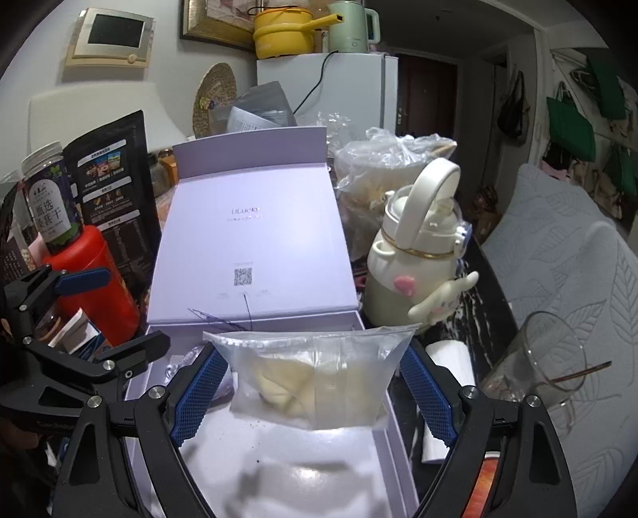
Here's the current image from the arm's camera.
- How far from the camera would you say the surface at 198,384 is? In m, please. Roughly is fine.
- 0.08 metres
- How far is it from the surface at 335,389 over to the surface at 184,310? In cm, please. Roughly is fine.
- 18 centimetres
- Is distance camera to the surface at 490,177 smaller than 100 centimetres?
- no
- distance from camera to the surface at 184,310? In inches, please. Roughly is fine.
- 9 inches
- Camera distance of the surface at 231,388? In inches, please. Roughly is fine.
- 8 inches
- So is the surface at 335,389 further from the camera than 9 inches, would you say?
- no
